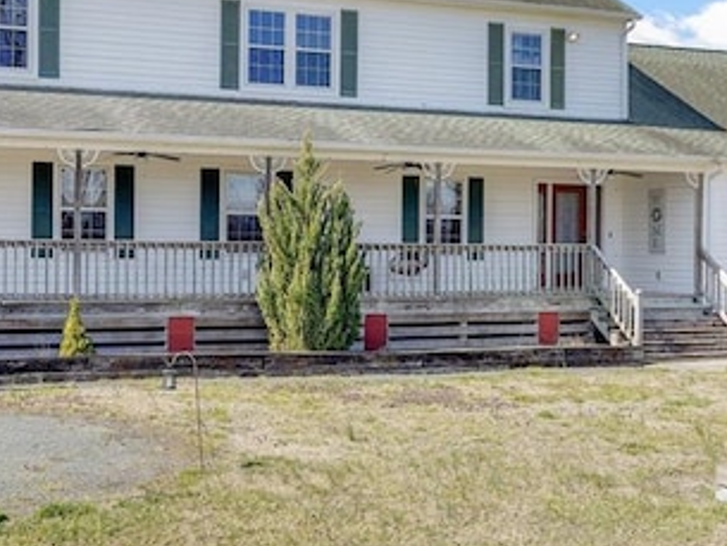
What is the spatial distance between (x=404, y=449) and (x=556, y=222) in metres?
12.4

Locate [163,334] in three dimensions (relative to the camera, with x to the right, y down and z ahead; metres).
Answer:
(-2.99, 0.92, 16.48)

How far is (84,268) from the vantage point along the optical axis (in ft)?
55.0

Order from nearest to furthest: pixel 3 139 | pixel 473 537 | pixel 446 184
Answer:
pixel 473 537, pixel 3 139, pixel 446 184

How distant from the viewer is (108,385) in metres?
13.4

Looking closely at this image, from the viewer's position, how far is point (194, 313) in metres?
16.5

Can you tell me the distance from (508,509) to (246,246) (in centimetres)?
1022

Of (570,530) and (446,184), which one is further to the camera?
(446,184)

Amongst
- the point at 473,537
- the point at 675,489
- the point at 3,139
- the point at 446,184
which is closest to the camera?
the point at 473,537

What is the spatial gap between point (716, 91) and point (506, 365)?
1139cm

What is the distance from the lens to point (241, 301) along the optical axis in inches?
663

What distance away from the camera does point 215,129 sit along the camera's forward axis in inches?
663

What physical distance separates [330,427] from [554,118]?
12.2 metres

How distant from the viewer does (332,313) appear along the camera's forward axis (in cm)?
1595

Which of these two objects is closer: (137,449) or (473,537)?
(473,537)

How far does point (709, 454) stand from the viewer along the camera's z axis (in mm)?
9848

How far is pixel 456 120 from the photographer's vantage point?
65.7 ft

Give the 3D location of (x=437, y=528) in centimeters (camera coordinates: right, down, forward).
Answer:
(46, 160, 712)

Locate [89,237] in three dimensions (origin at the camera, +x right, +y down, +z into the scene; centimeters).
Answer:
(-439, -57, 1753)

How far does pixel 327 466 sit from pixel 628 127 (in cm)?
1443

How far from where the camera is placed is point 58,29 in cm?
1765

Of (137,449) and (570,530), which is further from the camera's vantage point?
(137,449)

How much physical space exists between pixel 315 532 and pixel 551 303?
40.5 feet
